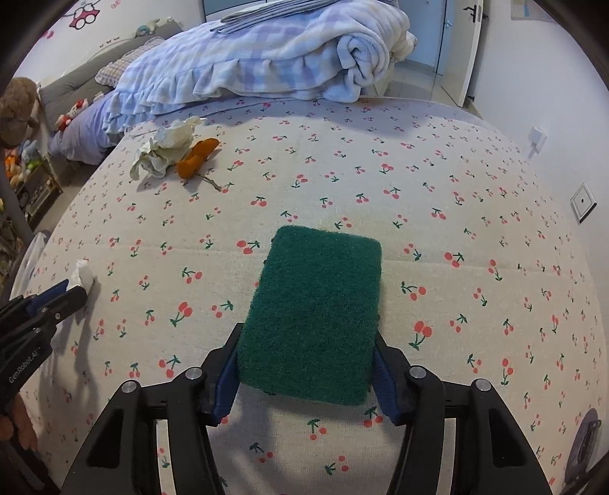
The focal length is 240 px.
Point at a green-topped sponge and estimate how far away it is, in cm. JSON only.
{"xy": [309, 329], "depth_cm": 9.9}
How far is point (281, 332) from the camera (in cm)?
9.9
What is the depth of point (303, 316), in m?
0.102
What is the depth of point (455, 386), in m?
0.069
